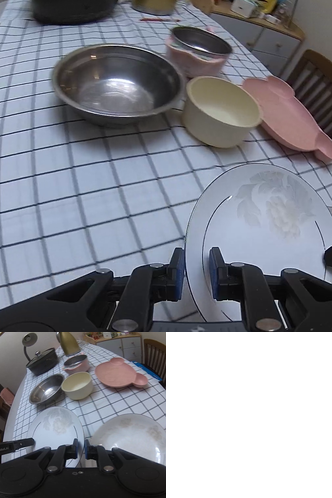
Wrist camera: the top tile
<question>Compare the depth of the cream bowl near [221, 110] and the wooden chair near [327, 87]; which is closer to the camera?</question>
<answer>cream bowl</answer>
<question>So how far away from us is the steel bowl near [118, 81] in this picture? In centimetres, please. A rough figure will do.</question>
<answer>34</answer>
<question>the cream bowl near [221, 110] how wide
In centimetres, please. A rough figure will do.</question>
<answer>9</answer>
<question>How far is the dark grid near [52, 179] from the steel liner near [203, 40]? In centimetres, please. A rough figure will do.</question>
<answer>39</answer>
